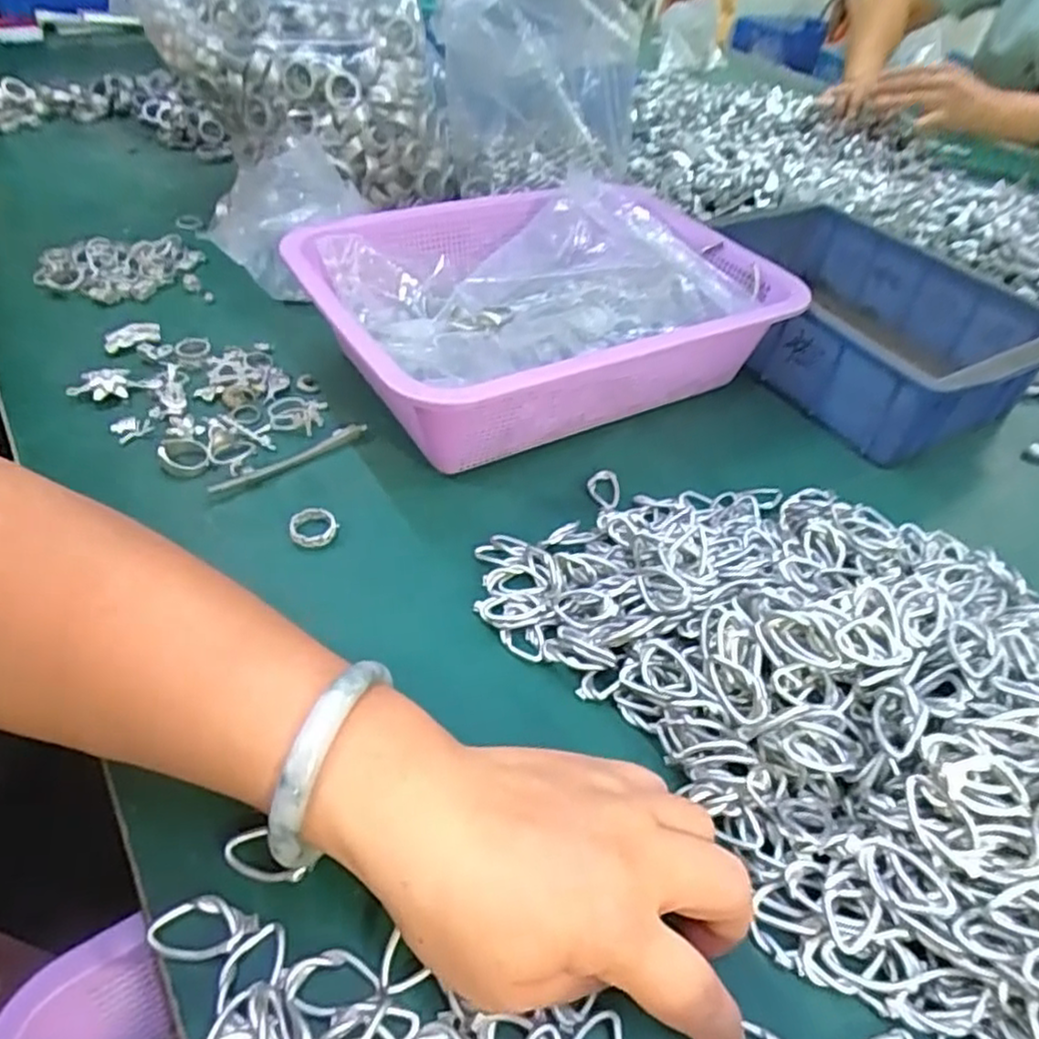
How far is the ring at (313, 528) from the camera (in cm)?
38.3
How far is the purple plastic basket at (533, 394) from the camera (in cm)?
48.5
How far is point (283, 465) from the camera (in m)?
0.42
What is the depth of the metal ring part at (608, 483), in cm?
42.8
